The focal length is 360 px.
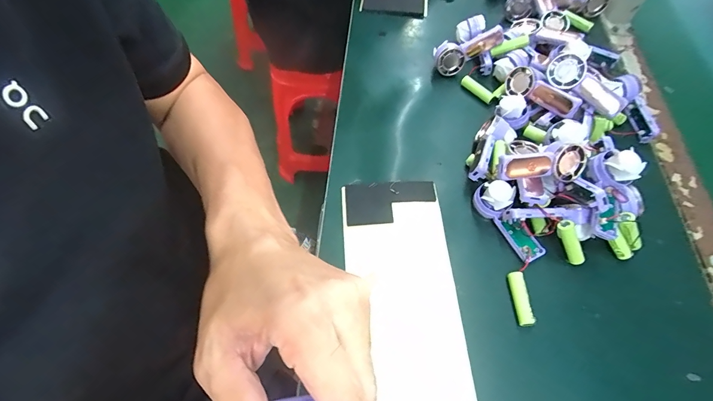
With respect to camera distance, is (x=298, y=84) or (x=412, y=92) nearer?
(x=412, y=92)

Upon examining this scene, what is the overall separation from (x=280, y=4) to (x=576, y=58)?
1.959 feet

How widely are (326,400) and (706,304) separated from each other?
40.9 cm

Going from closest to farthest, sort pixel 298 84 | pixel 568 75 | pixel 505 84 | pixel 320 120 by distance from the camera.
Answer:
pixel 568 75 < pixel 505 84 < pixel 298 84 < pixel 320 120

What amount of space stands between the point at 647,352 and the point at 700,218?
17.4 cm

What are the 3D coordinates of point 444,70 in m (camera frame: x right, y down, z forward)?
(0.126, -0.187, 0.514)

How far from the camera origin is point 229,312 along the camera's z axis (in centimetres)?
17.7

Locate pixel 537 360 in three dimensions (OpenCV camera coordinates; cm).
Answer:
(16.4, 14.5, 32.4)

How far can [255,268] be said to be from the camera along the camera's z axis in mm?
193

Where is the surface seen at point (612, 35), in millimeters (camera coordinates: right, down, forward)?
(400, -257, 557)

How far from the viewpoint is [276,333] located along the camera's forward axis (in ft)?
0.523

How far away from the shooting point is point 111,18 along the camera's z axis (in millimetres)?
228

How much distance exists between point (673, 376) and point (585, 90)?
307 mm

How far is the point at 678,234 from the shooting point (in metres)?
0.387

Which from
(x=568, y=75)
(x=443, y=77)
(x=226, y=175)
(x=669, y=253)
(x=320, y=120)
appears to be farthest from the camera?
(x=320, y=120)

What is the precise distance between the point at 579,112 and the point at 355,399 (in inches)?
16.53

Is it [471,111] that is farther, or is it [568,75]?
[471,111]

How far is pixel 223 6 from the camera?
55.55 inches

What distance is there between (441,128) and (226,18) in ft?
4.308

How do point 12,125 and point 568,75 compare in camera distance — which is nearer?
point 12,125

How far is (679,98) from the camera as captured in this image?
830 millimetres

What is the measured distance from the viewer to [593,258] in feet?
1.212

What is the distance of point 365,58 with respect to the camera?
56.4 centimetres
